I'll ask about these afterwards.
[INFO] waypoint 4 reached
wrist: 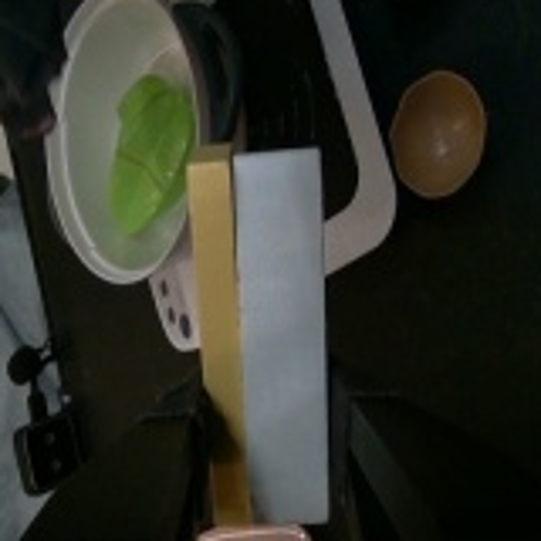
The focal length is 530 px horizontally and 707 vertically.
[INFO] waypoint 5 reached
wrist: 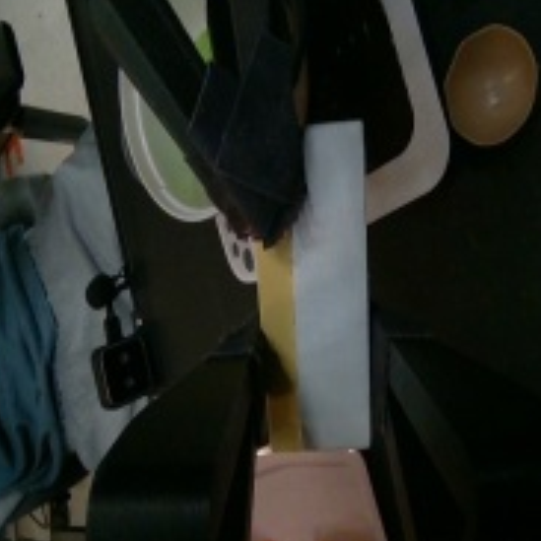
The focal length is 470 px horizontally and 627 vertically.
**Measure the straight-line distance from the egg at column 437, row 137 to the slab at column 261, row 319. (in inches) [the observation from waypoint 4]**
6.9

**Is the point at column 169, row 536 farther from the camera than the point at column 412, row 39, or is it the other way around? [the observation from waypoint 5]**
point at column 412, row 39

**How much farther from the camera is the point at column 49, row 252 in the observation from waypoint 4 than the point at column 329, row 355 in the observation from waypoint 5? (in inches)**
12.2

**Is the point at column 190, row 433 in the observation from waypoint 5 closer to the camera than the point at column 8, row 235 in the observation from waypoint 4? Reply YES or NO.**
YES

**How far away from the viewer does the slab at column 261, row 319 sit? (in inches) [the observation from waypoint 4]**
4.8

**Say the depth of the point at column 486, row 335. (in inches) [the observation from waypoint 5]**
10.3

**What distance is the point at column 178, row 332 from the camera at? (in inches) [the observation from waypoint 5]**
15.8

